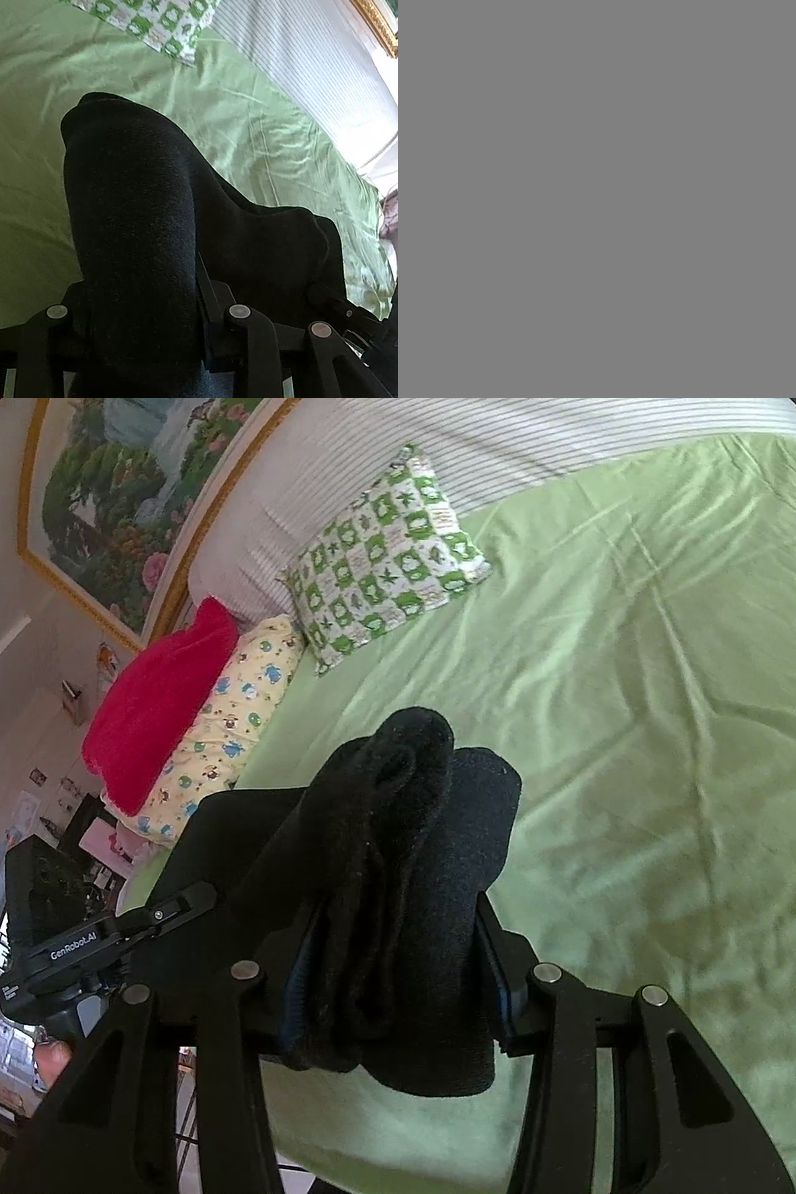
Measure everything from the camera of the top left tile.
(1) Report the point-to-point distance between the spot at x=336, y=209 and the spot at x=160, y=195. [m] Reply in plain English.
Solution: The real-world distance between the spot at x=336, y=209 and the spot at x=160, y=195 is approximately 0.584 metres.
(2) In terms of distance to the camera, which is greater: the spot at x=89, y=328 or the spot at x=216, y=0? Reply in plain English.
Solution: Of the spot at x=89, y=328 and the spot at x=216, y=0, the one sitting further away is the spot at x=216, y=0.
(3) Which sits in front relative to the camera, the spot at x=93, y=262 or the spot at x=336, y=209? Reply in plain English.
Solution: Checking the spot at x=93, y=262 against the spot at x=336, y=209, the one with less depth is the spot at x=93, y=262.
